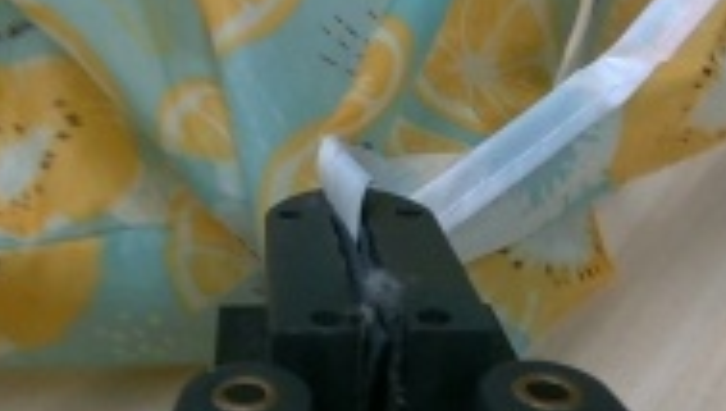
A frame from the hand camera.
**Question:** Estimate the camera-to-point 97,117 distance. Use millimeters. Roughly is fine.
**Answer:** 166

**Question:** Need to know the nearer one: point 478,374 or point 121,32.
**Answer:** point 478,374

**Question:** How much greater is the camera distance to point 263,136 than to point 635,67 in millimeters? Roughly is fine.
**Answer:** 29

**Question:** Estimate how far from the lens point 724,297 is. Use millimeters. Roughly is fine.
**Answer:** 166

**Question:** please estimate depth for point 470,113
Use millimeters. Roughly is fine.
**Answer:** 175

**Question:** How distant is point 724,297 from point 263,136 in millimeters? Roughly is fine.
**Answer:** 93

